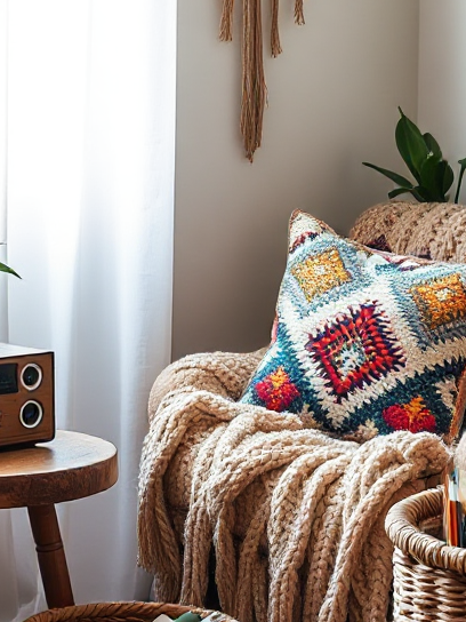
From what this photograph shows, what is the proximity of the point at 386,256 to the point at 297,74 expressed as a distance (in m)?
0.68

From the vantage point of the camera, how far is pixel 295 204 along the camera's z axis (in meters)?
2.96

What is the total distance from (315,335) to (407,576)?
67 cm

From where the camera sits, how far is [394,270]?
2.35 metres

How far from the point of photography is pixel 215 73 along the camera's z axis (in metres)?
2.81

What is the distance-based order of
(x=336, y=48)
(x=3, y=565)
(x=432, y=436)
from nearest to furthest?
(x=432, y=436) → (x=3, y=565) → (x=336, y=48)

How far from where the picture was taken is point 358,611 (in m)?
2.00

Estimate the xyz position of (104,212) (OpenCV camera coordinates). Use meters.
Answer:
(-0.25, -0.19, 2.59)

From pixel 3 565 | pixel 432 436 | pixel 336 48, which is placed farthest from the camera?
pixel 336 48

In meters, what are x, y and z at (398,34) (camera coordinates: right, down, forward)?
(0.39, -0.65, 3.09)

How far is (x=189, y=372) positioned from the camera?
241 centimetres

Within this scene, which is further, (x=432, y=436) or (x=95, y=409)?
(x=95, y=409)

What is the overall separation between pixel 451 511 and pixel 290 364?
0.68 metres

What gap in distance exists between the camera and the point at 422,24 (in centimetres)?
310

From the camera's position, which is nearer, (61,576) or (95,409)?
(61,576)

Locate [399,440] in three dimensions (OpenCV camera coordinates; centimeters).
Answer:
(25, 20, 201)

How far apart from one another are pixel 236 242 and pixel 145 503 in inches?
30.7

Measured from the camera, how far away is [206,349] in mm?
2848

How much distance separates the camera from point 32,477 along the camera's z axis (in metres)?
1.90

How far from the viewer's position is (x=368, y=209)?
2792 millimetres

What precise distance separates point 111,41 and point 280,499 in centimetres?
100

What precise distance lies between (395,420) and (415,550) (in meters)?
0.53

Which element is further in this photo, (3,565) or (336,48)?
(336,48)
